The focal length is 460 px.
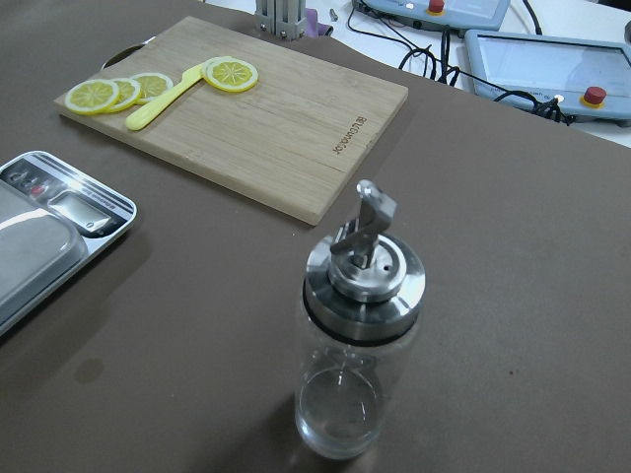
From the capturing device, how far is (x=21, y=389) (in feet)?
1.034

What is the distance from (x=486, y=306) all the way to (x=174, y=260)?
26.6cm

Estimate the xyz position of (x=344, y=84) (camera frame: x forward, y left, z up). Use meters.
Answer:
(0.546, -0.033, 0.181)

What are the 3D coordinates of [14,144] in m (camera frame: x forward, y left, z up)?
(0.474, 0.315, 0.095)

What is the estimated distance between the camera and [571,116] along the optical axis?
0.701m

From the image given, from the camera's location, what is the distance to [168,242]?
40.3 cm

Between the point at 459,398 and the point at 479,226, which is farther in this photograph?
the point at 479,226

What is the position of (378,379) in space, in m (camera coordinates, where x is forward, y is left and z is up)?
(0.210, -0.028, -0.067)

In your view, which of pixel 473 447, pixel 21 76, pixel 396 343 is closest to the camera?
pixel 396 343

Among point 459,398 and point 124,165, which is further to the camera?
point 124,165

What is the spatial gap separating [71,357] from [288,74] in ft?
1.270

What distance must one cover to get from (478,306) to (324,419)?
7.27 inches

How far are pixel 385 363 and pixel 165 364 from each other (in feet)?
0.650

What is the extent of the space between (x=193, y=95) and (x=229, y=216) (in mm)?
177

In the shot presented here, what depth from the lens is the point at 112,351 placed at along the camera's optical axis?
0.337m

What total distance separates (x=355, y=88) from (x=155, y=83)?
23.1 centimetres

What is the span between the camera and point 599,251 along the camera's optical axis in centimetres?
42.2

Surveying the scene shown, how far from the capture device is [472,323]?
367 mm

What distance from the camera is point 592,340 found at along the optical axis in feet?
1.190

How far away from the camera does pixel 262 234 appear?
414mm

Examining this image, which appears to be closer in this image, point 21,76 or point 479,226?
point 479,226

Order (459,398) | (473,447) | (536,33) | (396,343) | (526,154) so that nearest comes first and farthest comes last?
(396,343), (473,447), (459,398), (526,154), (536,33)

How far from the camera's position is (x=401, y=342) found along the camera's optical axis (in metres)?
0.193
